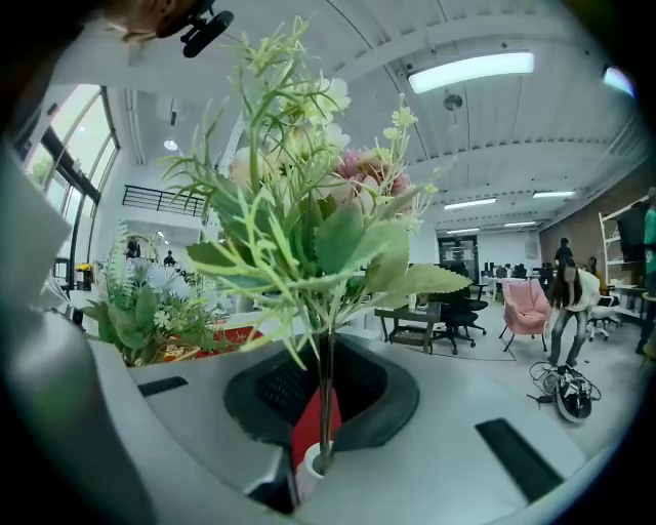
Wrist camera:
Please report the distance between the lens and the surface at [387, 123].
Approx. 5.0ft
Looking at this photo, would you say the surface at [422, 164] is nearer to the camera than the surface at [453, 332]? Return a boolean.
False
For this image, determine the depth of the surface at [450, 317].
Approx. 5.2ft
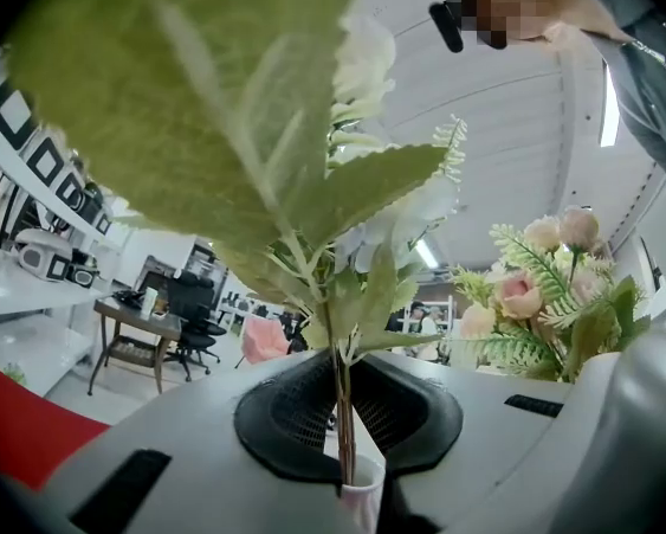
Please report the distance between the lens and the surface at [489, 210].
Approx. 6.9ft
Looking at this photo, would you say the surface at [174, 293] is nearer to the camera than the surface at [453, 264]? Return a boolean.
True
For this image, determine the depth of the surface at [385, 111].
Approx. 4.4ft
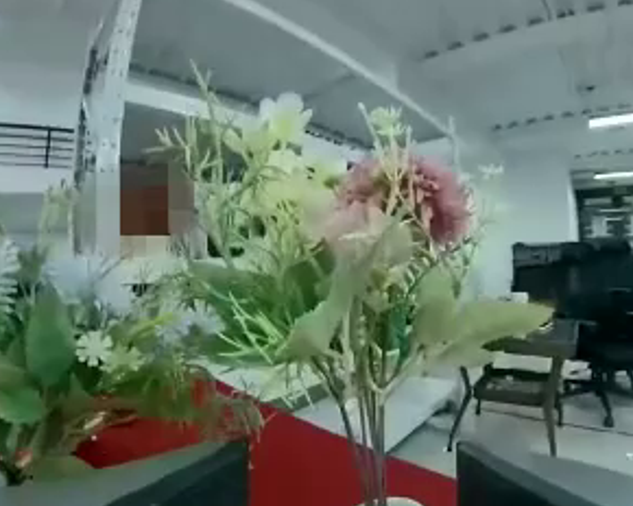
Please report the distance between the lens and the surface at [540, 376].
Approx. 5.0ft
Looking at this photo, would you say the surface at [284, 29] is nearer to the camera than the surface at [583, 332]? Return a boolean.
True
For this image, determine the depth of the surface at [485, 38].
Approx. 7.5ft
